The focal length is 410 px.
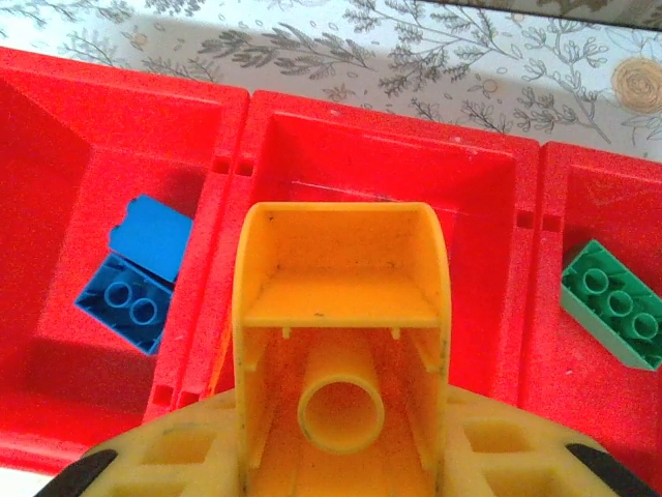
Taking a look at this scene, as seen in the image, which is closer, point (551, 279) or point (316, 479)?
point (316, 479)

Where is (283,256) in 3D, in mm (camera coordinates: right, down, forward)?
(-11, 2, 87)

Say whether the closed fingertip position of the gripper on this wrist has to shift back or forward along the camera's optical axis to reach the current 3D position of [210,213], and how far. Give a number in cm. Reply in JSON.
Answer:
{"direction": "forward", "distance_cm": 6.2}

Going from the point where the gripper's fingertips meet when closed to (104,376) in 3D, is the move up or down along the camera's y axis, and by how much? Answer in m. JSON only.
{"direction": "down", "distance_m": 0.033}

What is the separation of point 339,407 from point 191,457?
1.08 inches

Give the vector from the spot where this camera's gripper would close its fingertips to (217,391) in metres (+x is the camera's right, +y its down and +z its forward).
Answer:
(-0.044, 0.018, 0.056)

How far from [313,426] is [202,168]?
196mm

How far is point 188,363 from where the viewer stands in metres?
0.145

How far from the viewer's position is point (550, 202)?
15.7 cm

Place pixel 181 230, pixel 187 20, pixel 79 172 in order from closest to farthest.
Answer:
pixel 181 230 → pixel 79 172 → pixel 187 20

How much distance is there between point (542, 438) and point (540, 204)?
0.115m

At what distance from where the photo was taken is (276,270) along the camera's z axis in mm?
86

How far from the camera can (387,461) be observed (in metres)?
0.072

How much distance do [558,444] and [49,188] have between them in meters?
0.246

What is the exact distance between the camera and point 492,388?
0.476 ft

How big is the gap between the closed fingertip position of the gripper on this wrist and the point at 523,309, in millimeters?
91

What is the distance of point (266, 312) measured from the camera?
0.212ft

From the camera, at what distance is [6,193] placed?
187mm

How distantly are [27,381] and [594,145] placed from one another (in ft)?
1.159

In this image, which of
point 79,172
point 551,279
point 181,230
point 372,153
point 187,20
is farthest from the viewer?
point 187,20

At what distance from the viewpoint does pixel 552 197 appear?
157 millimetres

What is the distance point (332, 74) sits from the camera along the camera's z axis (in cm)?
25.4

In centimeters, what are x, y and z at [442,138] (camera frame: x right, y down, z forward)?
(4.4, -4.4, 16.3)

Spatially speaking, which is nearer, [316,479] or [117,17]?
[316,479]

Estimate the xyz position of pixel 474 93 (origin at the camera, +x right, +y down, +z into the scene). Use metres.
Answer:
(0.088, -0.097, 0.252)

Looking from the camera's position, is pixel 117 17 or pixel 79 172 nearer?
pixel 79 172

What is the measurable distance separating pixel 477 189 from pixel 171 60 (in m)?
0.205
